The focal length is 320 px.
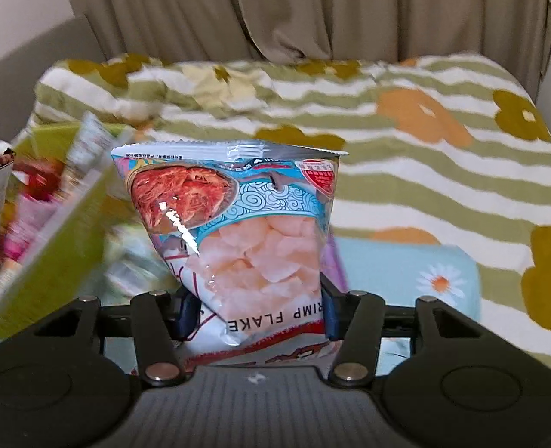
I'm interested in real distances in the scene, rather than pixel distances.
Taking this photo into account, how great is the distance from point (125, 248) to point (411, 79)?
96.4 centimetres

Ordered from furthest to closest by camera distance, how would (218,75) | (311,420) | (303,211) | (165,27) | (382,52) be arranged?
(165,27) → (382,52) → (218,75) → (303,211) → (311,420)

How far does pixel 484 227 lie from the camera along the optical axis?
21.17 inches

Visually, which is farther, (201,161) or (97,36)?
(97,36)

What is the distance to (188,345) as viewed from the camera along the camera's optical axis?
0.322ft

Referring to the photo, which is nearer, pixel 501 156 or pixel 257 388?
pixel 257 388

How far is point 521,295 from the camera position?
17.21 inches

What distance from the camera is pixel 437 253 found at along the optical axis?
340 mm

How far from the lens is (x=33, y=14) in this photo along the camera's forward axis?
3.085ft

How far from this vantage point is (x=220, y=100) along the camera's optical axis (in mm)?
969

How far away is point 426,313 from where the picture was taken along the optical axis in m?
0.082

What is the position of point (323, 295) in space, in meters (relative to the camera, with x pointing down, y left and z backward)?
(0.025, -0.017, -0.110)

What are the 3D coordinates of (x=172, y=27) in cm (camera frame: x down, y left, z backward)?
(-94.8, 48.8, -127.9)

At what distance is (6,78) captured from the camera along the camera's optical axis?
0.854 m

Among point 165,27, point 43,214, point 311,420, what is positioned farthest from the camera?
point 165,27

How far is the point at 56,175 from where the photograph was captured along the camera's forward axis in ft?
1.190

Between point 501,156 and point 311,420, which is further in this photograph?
point 501,156

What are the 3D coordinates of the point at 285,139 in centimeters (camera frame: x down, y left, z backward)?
(-21.9, -2.8, -81.7)

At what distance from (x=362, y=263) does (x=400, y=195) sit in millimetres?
305

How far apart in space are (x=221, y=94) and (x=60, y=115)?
564mm

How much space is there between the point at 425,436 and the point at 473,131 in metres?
0.926

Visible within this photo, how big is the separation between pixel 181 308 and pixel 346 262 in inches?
10.60

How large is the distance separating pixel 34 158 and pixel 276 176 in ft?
1.730
